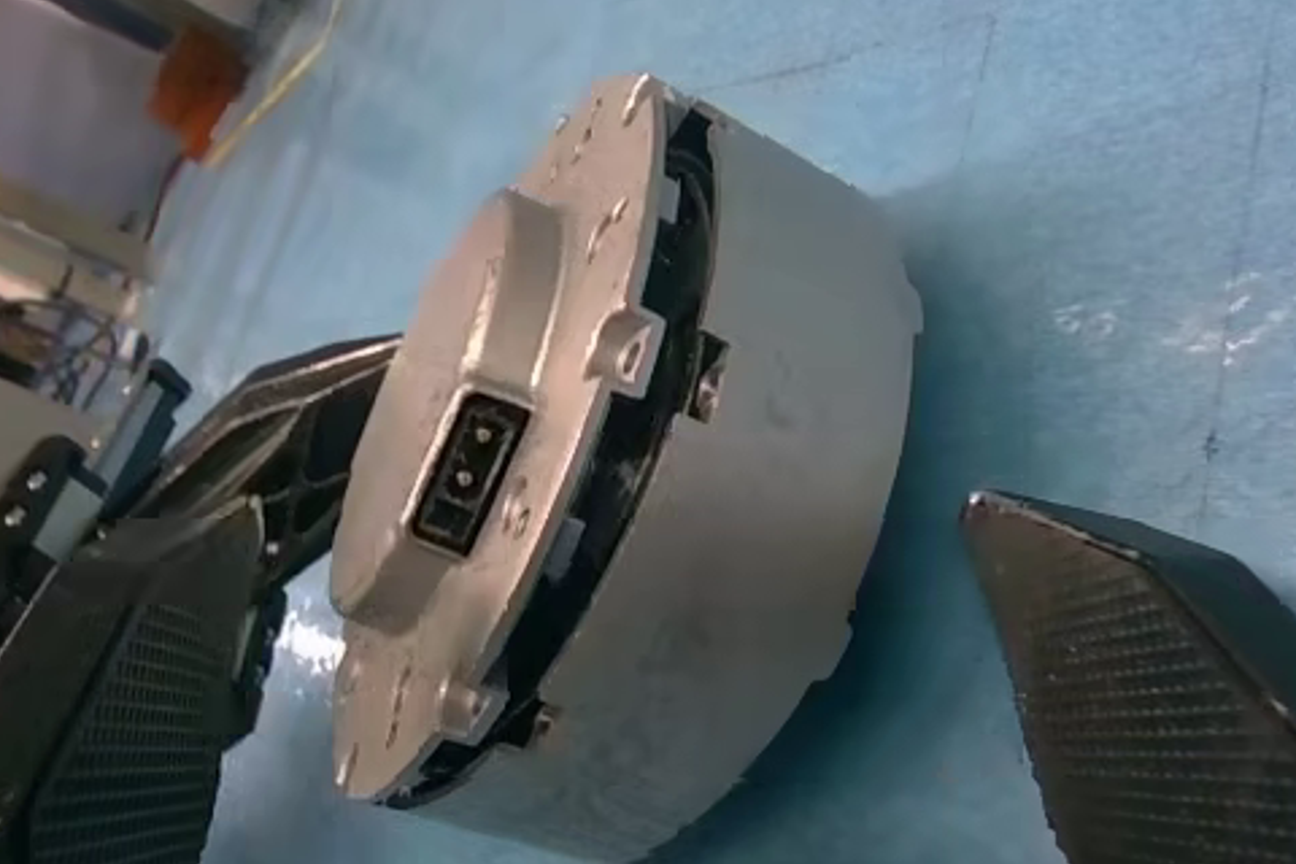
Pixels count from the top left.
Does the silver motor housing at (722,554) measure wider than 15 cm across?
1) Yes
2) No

2) No

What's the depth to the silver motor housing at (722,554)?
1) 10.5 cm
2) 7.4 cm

1) 10.5 cm

